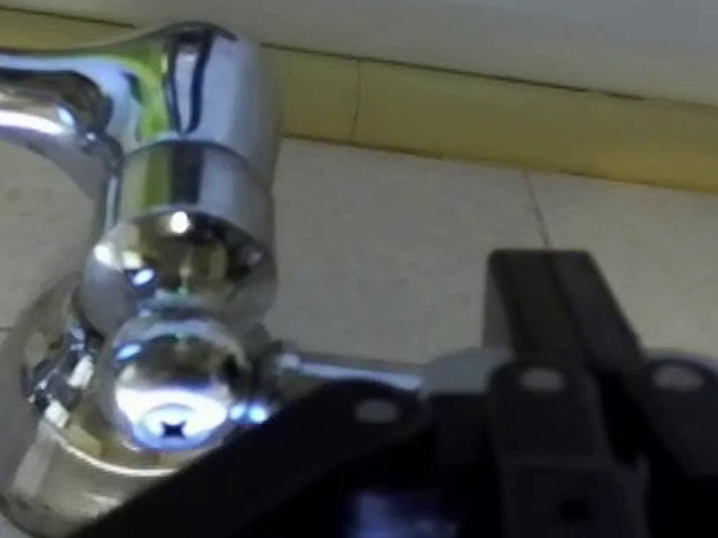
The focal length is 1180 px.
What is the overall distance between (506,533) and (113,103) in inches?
4.72

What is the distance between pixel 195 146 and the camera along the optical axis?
0.613 ft

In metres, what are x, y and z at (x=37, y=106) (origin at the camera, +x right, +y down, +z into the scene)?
(-0.054, -0.027, 0.194)

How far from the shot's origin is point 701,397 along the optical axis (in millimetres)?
127

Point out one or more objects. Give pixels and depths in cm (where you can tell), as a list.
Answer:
- round wall plate (16, 448): 24.3 cm
- lever (344, 371)
- valve (187, 182): 18.0 cm

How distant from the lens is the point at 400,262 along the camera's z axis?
1.091 feet

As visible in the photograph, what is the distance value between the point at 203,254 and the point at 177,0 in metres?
0.205

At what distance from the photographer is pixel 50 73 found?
0.196 meters

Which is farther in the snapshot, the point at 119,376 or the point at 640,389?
the point at 119,376

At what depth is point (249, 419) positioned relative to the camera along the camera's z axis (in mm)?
159

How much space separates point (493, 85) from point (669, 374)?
10.04 inches

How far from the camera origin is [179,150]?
18.6cm

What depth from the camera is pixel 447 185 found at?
0.364 m

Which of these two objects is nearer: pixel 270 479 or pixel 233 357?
pixel 270 479

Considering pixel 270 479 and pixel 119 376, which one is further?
pixel 119 376

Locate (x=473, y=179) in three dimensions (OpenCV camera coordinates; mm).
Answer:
(35, -28, 369)

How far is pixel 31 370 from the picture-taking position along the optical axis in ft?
0.801

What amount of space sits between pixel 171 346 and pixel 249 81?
2.54 inches
